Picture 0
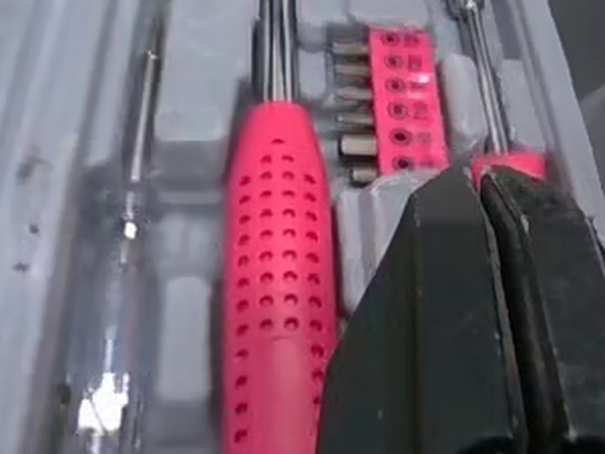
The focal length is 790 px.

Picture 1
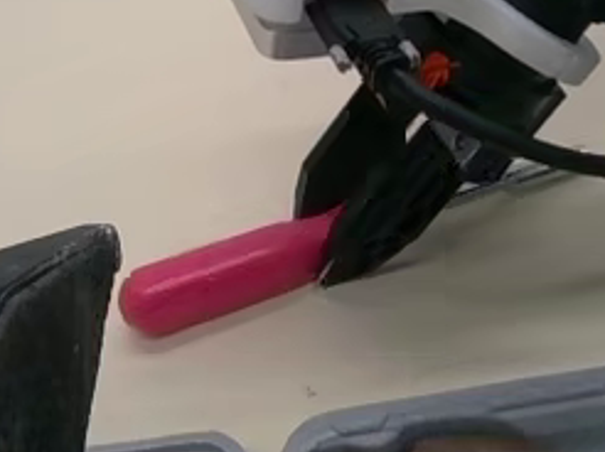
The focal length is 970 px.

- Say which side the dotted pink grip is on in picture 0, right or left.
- Right
